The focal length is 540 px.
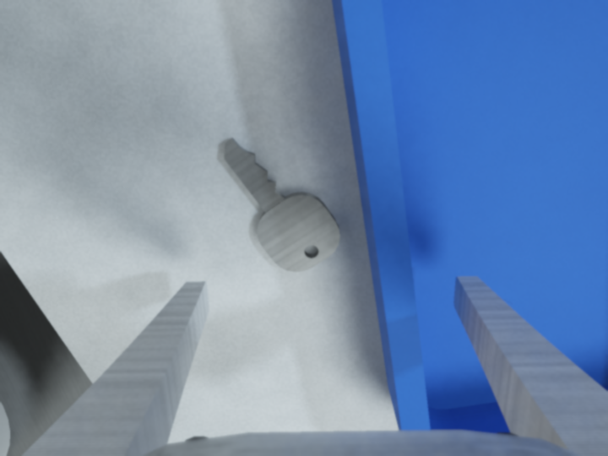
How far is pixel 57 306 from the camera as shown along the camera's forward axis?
158 mm

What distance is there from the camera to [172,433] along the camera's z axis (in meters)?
0.176

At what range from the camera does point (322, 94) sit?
136 millimetres

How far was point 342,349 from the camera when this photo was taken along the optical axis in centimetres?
16.4

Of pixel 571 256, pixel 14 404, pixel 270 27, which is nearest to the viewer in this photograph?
pixel 270 27

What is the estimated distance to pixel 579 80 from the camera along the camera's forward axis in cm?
13.2

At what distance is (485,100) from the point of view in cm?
13.4

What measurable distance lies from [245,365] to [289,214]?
53mm

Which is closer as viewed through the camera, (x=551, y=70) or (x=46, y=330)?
(x=551, y=70)

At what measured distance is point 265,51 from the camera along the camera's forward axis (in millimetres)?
132

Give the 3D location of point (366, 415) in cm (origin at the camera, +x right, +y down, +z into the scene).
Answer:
(2.0, 6.1, 17.4)

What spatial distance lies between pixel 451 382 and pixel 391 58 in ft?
0.323

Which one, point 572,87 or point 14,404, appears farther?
point 14,404

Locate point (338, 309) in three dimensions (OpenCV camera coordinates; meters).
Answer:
(0.010, 0.024, 0.159)

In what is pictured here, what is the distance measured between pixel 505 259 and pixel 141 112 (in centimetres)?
10.6

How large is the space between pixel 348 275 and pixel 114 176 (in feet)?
0.230

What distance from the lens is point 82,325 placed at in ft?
0.525
